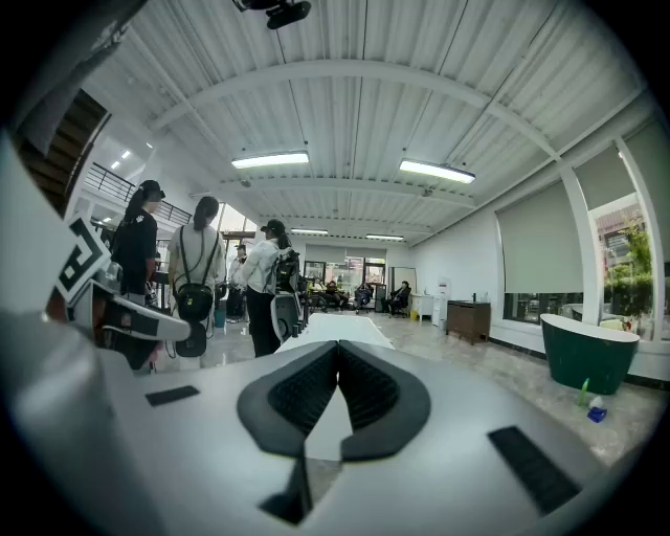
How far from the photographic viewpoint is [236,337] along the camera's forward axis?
2023 mm

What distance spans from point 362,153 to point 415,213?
2.341 metres

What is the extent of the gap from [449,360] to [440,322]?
6.581ft

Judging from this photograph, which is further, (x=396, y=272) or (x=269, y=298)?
(x=396, y=272)

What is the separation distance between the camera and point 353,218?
448.6 centimetres

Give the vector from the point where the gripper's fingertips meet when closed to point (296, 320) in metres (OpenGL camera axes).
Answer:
(-0.360, -0.479, -1.309)

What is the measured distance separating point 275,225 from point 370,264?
3995 mm

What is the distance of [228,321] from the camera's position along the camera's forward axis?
2.655m

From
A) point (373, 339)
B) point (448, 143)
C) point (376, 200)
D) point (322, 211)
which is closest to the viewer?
point (373, 339)

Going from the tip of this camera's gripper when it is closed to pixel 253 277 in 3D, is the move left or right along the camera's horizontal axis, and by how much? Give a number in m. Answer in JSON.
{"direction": "left", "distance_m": 0.708}

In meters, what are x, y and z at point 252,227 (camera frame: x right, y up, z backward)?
(-2.765, 1.225, -4.845)

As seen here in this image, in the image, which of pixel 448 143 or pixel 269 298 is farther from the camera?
pixel 448 143

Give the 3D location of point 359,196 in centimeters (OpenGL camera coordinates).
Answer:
(52.1, 149.5, -328.5)

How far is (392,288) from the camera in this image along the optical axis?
492.8 centimetres

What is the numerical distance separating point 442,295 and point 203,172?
609.0 cm

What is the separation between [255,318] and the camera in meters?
1.265

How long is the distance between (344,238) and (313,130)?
3.564 meters

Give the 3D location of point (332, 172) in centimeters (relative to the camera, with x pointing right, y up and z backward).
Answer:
(-6.1, 162.8, -255.7)

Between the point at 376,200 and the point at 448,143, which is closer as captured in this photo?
the point at 448,143

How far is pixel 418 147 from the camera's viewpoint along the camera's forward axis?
5.694 ft

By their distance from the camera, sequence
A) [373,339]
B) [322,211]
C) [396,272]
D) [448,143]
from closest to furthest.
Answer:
[373,339] → [448,143] → [322,211] → [396,272]

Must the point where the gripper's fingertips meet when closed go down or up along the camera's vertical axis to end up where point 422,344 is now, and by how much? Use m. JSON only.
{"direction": "down", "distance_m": 1.344}

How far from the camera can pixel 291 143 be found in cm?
191.5

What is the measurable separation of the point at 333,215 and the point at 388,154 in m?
2.546

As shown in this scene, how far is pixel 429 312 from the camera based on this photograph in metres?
4.171

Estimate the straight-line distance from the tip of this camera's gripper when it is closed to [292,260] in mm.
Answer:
1361

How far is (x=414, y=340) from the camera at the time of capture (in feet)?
8.491
